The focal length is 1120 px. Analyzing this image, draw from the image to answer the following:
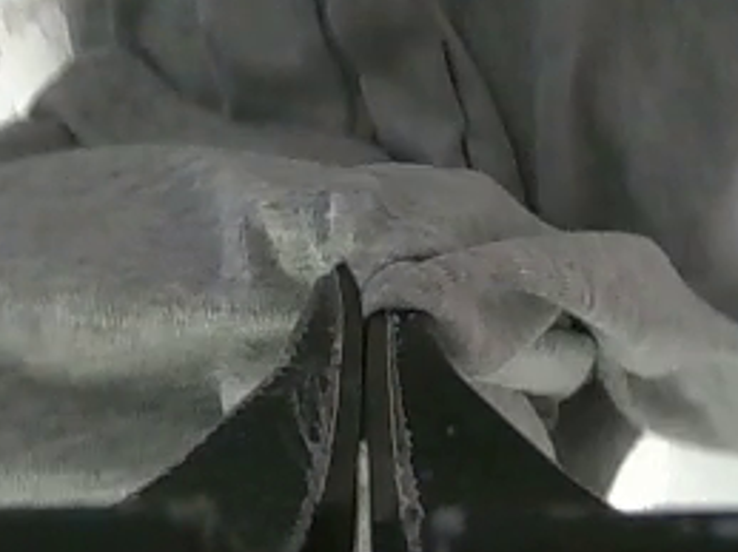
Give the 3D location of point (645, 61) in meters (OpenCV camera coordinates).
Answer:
(0.065, -0.050, 0.256)

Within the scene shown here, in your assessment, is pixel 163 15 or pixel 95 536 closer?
pixel 95 536

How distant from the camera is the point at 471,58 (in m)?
0.28

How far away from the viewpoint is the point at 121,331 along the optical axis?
0.19 metres

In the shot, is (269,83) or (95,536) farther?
(269,83)

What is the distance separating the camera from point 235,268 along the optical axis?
0.18m

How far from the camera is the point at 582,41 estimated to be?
10.20 inches

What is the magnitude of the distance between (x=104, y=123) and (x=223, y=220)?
166 millimetres

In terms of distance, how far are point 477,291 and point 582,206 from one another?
0.411 ft

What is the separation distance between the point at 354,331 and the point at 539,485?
43 millimetres

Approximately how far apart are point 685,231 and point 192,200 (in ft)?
0.44

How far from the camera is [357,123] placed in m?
0.30

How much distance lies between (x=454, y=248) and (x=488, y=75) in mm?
131

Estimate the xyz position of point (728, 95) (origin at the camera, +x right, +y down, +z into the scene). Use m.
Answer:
(0.083, -0.042, 0.252)

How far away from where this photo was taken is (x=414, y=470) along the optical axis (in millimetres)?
86

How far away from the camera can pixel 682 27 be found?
248mm

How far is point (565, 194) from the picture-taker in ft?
0.91

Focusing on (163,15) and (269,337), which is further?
(163,15)

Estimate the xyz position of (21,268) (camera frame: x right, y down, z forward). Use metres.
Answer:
(-0.062, -0.002, 0.202)

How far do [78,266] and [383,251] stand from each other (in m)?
0.07

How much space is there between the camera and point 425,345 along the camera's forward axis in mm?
117

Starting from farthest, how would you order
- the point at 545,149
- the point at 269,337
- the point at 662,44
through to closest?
the point at 545,149, the point at 662,44, the point at 269,337

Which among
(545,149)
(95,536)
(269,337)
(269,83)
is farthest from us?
(269,83)
